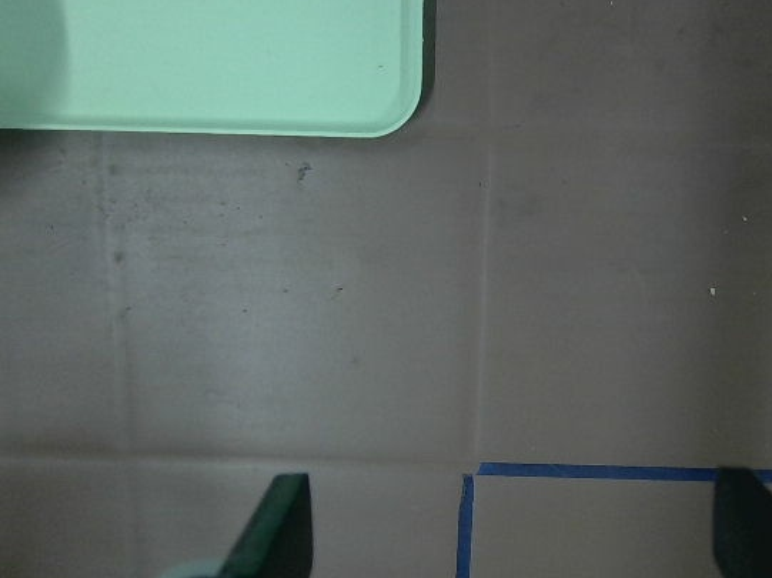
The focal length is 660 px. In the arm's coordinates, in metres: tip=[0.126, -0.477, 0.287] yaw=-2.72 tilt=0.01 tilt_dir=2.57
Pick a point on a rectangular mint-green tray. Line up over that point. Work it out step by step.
Rectangular mint-green tray: pixel (261, 19)
Going straight down, the gripper lands at: (478, 286)
Offset right in the image ≈ -0.131 m
Offset up in the image ≈ 0.174 m
Image right, in the arm's axes = (cos(yaw), sin(yaw)) = (cos(-2.72), sin(-2.72)) = (-0.912, -0.409)
Image up, in the arm's axes = (-sin(yaw), cos(yaw)) = (0.409, -0.912)
Move = offset right · image right + offset up · image up = -0.131 · (-0.912, -0.409) + 0.174 · (0.409, -0.912) = (0.191, -0.105) m
New position = tip + move = (0.126, -0.477) + (0.191, -0.105) = (0.317, -0.582) m
Length of the move = √(0.191² + (-0.105)²) = 0.218 m
Lined up already (within 0.02 m)? 0.218 ≥ 0.02, so no
